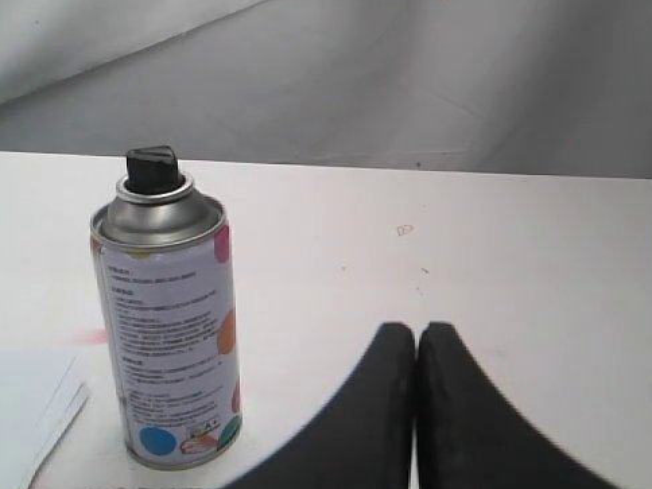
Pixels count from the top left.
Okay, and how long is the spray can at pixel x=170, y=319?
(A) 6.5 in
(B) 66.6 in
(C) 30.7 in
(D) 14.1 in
A

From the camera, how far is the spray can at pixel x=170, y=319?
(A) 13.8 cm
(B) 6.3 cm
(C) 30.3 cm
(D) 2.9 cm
C

